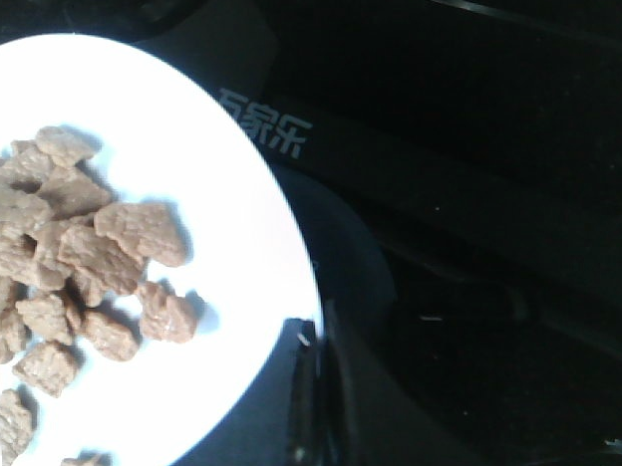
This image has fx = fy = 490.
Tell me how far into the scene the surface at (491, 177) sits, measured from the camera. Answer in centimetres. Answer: 17.0 centimeters
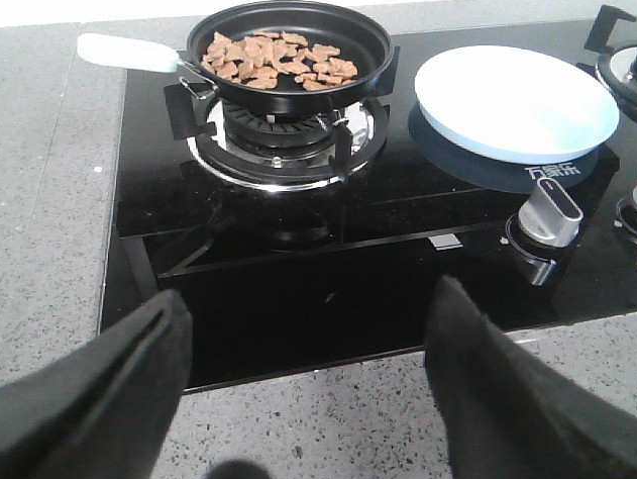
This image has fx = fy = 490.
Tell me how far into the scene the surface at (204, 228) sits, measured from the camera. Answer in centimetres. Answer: 37.6 centimeters
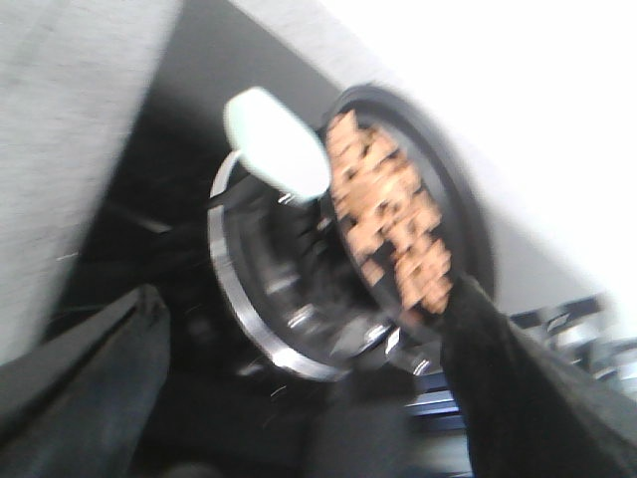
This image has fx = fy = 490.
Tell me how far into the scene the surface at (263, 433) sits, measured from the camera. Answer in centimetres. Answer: 26.9 centimeters
